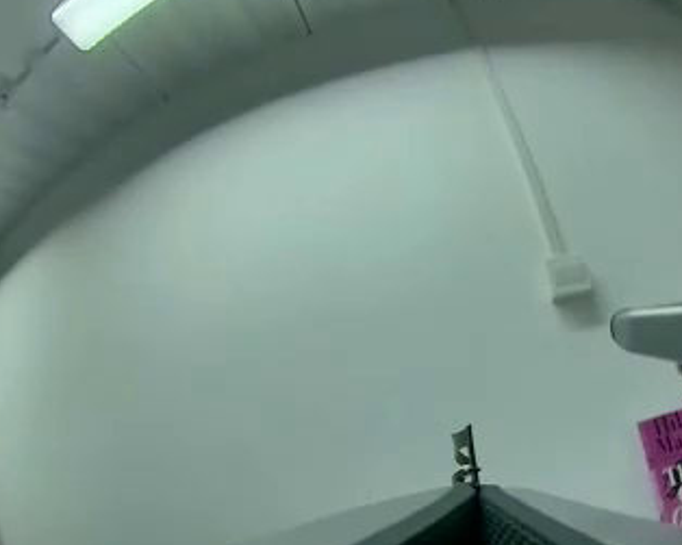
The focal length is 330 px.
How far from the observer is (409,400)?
631 mm

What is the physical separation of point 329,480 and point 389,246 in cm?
54.3

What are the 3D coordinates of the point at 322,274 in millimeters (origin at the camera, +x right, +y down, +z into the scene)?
(-44, 5, 813)

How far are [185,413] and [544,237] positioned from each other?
100.3 centimetres

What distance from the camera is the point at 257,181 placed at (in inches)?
40.02

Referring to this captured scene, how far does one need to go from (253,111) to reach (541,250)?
3.425 ft

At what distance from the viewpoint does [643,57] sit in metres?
0.699

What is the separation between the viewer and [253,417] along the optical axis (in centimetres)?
76.8

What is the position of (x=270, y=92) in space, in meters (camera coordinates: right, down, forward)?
(-0.275, -0.627, 1.173)

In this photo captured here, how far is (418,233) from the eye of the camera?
0.752 meters

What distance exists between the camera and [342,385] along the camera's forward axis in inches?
27.63

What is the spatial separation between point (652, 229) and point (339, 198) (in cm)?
77.9

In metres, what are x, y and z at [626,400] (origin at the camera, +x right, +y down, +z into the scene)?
(0.548, 0.247, 0.442)

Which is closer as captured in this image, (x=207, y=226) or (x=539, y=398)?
(x=539, y=398)

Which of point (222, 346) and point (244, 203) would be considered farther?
point (244, 203)

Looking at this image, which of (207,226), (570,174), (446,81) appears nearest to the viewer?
(570,174)

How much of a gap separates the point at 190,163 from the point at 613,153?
51.82 inches

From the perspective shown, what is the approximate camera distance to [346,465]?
64.0 centimetres

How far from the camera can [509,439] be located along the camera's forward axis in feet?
1.707

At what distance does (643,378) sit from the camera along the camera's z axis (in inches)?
17.28

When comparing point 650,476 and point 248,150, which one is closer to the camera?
point 650,476

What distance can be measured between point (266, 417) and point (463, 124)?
0.886 m

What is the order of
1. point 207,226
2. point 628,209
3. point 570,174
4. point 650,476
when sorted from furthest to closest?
point 207,226, point 570,174, point 628,209, point 650,476
